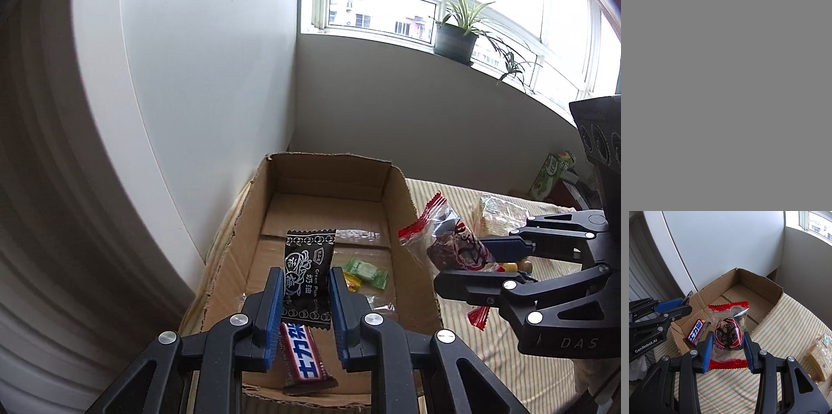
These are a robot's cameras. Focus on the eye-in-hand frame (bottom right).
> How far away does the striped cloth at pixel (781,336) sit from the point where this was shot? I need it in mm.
203
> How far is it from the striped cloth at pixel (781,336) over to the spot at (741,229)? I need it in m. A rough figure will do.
0.34
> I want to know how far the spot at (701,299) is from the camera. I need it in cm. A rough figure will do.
25
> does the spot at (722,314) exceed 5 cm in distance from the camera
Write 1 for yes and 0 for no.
1
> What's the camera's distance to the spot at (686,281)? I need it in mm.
229
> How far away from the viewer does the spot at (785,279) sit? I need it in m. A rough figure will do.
0.63
